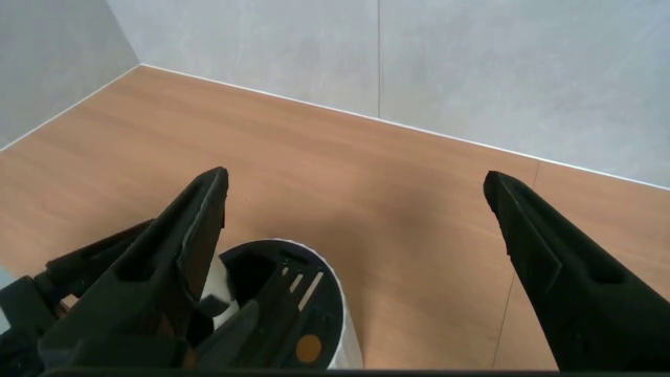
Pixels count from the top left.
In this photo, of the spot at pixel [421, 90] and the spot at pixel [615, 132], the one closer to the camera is the spot at pixel [615, 132].
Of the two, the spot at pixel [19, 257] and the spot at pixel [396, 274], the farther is the spot at pixel [19, 257].
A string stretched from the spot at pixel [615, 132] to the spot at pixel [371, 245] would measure 0.416 meters.
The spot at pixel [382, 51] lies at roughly 0.629 meters from the camera.
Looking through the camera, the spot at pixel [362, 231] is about 0.555 meters away.
